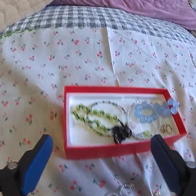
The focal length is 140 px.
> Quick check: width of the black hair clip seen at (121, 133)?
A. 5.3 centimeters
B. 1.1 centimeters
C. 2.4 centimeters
C. 2.4 centimeters
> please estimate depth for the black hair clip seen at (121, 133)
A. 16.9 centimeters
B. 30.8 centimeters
A. 16.9 centimeters
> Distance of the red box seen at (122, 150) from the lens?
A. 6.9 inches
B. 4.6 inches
A. 6.9 inches
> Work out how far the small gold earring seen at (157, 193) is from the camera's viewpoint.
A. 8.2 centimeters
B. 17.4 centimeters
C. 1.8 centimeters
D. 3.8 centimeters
B. 17.4 centimeters
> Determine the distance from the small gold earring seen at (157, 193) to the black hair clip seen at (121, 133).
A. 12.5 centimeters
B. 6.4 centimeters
A. 12.5 centimeters
